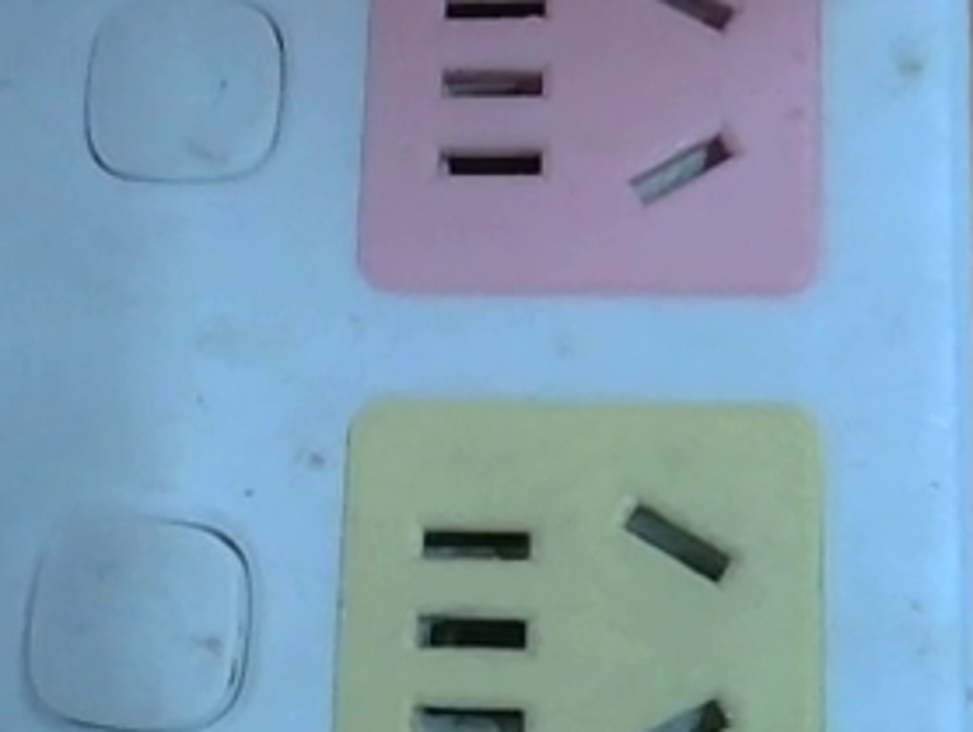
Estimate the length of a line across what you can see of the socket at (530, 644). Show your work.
Real size: about 3.3 cm
Edge pixels: (342, 641), (822, 649)
Size in pixels = sqrt((822 - 342)^2 + (649 - 641)^2) = 480 px
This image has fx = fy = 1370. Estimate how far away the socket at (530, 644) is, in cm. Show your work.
Depth = focal length * real size / size in pixels = 1370 * 3.3 / 480 = 9.4 cm
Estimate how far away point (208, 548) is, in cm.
9.9
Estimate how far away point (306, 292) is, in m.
0.101
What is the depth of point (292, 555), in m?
0.098
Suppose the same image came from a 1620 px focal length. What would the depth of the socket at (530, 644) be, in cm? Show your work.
Depth = focal length * real size / size in pixels = 1620 * 3.3 / 480 = 11.1 cm
